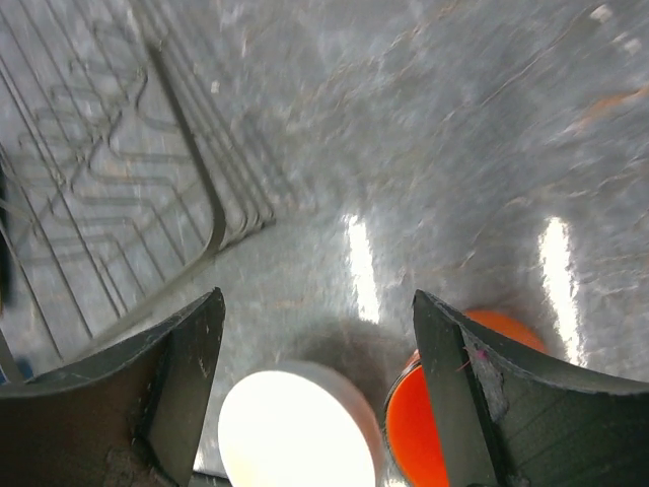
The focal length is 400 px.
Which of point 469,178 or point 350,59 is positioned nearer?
point 469,178

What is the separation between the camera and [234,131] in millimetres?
324

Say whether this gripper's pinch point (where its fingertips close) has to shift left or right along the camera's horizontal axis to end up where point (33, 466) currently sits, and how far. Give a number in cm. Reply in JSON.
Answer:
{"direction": "left", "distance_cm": 3.9}

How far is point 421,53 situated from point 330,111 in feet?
0.236

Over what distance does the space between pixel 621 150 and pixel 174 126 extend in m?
0.330

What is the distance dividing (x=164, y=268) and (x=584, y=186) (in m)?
0.342

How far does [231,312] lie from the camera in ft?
1.143

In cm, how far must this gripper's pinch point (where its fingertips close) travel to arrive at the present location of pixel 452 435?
6.5

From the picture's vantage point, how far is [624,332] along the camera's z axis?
0.742 ft

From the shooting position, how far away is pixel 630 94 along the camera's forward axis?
0.697 feet

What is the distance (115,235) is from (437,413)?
380mm

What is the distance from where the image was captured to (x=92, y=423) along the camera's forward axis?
0.064 meters

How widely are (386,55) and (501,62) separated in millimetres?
73

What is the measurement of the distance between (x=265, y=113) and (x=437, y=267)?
176mm

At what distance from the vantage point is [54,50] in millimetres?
409

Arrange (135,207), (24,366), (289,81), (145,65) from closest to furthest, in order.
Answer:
(289,81) → (145,65) → (135,207) → (24,366)

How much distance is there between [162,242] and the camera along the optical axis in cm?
37.4

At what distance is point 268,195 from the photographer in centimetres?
31.8

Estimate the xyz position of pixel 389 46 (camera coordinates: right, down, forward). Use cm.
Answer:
(4.5, -13.3, 26.4)

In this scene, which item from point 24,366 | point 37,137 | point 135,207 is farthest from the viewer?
point 24,366

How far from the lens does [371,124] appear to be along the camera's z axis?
0.903ft

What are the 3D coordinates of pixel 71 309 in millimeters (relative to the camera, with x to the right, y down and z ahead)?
(-287, 75, 449)

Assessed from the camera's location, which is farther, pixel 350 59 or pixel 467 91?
pixel 350 59

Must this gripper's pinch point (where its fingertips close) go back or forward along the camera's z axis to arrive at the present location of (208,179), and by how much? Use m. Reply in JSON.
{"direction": "forward", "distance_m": 0.059}

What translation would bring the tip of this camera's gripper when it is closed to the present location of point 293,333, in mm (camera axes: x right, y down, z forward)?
(-22, 51, 174)

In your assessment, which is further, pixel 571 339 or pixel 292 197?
pixel 292 197

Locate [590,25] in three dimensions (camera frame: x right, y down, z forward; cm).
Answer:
(14.8, -12.0, 21.6)
